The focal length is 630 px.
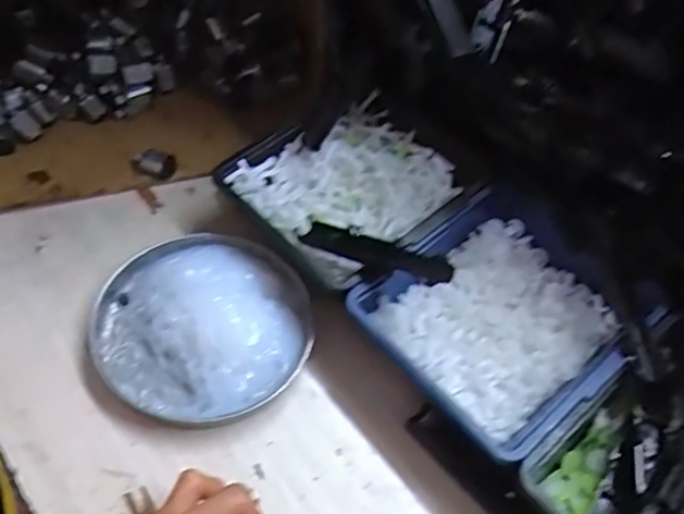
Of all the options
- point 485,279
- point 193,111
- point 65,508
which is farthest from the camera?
point 193,111

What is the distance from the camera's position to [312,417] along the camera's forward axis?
0.41 m

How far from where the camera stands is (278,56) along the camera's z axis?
0.57 meters

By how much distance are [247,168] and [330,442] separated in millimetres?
208

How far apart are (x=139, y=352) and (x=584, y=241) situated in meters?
0.31

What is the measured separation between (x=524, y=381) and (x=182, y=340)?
22.7cm

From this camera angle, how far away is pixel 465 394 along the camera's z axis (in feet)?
1.30

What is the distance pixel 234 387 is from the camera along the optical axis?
40.6cm

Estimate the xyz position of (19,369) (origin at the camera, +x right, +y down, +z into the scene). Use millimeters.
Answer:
(-213, 74, 413)

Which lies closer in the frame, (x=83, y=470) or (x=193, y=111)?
(x=83, y=470)

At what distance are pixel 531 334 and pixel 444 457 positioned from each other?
0.10 metres

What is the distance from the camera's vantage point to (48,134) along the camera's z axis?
0.53 metres

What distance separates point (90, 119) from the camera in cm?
54.3

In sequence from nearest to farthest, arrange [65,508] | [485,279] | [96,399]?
1. [65,508]
2. [96,399]
3. [485,279]

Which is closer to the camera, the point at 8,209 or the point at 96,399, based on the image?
the point at 96,399

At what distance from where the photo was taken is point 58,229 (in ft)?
1.59

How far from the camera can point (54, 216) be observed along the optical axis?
0.49 m

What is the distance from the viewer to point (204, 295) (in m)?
0.43

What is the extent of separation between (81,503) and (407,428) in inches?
7.95

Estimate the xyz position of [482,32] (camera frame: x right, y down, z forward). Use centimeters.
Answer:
(9.8, -15.8, 43.9)

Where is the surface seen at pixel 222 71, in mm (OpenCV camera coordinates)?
(-108, -167, 565)

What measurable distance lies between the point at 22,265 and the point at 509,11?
399mm

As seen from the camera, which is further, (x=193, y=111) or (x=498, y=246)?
(x=193, y=111)
